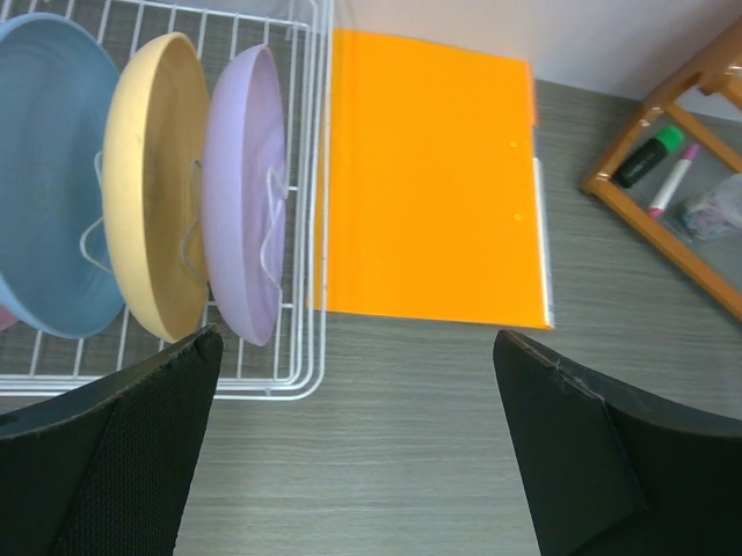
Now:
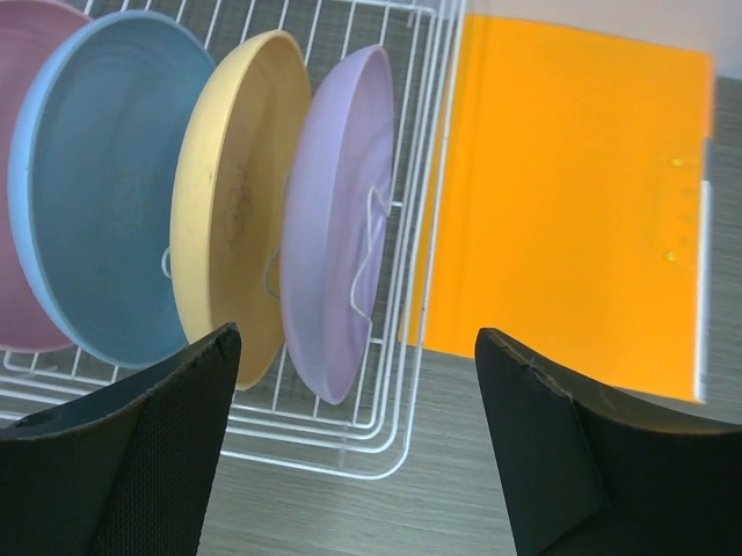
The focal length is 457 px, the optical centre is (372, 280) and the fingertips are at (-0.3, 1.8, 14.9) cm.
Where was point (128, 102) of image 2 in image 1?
[36, 97]
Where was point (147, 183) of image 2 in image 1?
[57, 172]
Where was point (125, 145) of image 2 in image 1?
[36, 136]
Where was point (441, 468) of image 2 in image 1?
[356, 410]
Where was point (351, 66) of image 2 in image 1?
[242, 64]
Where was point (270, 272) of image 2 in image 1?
[186, 248]
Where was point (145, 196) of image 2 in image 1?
[57, 184]
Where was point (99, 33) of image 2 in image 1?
[13, 32]
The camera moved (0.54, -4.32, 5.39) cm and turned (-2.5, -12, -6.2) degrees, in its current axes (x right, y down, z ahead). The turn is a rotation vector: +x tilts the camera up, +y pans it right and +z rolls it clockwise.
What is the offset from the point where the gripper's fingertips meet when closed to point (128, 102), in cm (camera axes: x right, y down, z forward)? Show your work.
Match in image 1: (36, 97)
Lens distortion: small
Without the rotation = (36, 97) rotated by (2.5, 12, 6.2) degrees = (180, 69)
Disparity in x = 180 − 128 = 52 px
Pixels from centre = 180 − 372 = -192 px
Depth = (focal length × move right − pixels from centre × move ahead) / disparity = (457 × 0.54 − (-192) × 5.39) / 52 = (246.78 − (-1034.88)) / 52 = 1281.66 / 52 = 24.6 cm
Right of the camera ≈ -13.3 cm
Down from the camera ≈ -9.7 cm
From the fingertips = (right, down, depth) − fingertips = (-13.3, -9.7, 24.6) − (-0.3, 1.8, 14.9) = (-13.0, -11.5, 9.7) cm
Between the fingers? no
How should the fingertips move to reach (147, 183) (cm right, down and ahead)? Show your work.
Match in image 1: (57, 172)
Lens distortion: small
Without the rotation = (57, 172) rotated by (2.5, 12, 6.2) degrees = (192, 138)
Disparity in x = 192 − 147 = 45 px
Pixels from centre = 192 − 372 = -180 px
Depth = (focal length × move right − pixels from centre × move ahead) / disparity = (457 × 0.54 − (-180) × 5.39) / 45 = (246.78 − (-970.2)) / 45 = 1216.98 / 45 = 27.0 cm
Right of the camera = (x − centre x) × depth / focal length = (147 − 372) × 27.0 / 457 = -13.3 cm
Down from the camera = (y − centre y) × depth / focal length = (183 − 280) × 27.0 / 457 = -5.7 cm
From the fingertips = (right, down, depth) − fingertips = (-13.3, -5.7, 27.0) − (-0.3, 1.8, 14.9) = (-13.0, -7.5, 12.1) cm
Between the fingers? no
